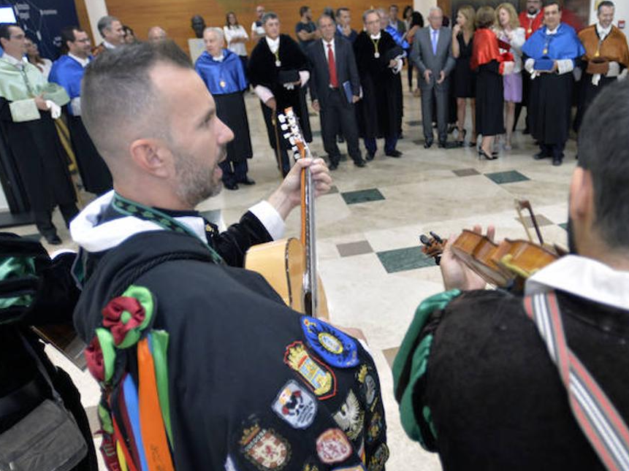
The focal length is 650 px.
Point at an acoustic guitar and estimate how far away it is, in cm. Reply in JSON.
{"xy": [294, 251], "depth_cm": 205.4}
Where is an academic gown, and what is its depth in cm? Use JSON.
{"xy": [28, 136], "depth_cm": 495.8}
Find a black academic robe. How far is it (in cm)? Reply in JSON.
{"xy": [256, 427], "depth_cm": 101.7}
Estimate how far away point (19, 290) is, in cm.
141.8
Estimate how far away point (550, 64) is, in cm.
644.6
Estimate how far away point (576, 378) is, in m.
0.842
